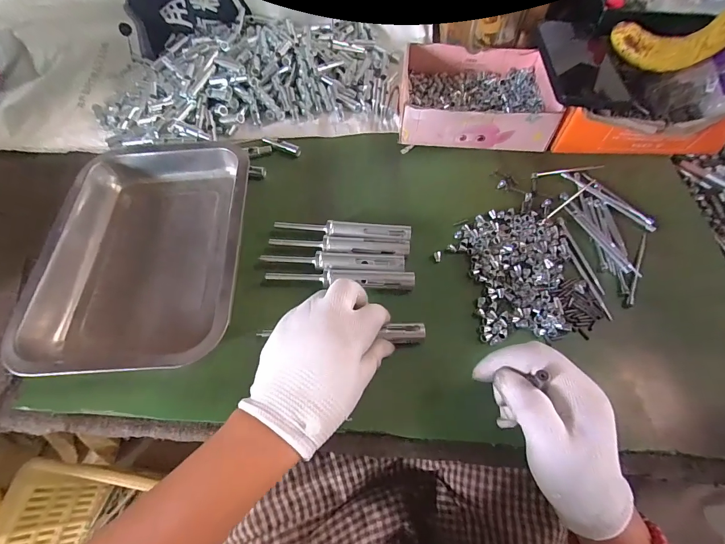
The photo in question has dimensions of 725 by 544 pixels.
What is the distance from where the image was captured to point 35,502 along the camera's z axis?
587mm

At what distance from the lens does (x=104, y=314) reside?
343mm

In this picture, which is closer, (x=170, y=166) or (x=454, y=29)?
(x=170, y=166)

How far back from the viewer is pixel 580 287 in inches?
13.39

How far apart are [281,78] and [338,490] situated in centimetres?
50.6

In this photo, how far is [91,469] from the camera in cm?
65.8

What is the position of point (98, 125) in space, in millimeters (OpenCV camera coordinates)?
(-350, -195, 478)

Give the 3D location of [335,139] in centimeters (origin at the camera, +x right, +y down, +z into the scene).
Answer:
(-3.4, -16.7, 45.5)

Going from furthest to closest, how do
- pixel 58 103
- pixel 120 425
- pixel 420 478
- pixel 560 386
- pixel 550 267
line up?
pixel 58 103, pixel 420 478, pixel 550 267, pixel 120 425, pixel 560 386

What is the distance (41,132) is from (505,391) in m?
0.63

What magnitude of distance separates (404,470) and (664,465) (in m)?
0.25

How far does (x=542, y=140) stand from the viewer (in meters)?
0.42

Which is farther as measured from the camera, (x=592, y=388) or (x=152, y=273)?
(x=152, y=273)

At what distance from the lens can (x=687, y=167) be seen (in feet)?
1.40

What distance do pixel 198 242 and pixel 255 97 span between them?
0.21m

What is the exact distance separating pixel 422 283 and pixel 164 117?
38.8 cm

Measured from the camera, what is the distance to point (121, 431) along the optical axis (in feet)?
0.99

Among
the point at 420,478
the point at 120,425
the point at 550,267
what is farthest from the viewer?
the point at 420,478

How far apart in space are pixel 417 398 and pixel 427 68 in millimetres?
419

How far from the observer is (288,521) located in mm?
361

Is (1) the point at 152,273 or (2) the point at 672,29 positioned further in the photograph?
(2) the point at 672,29

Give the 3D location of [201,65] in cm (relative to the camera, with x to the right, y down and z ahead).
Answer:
(-21.3, -27.3, 47.7)

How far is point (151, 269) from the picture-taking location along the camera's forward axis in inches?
14.53
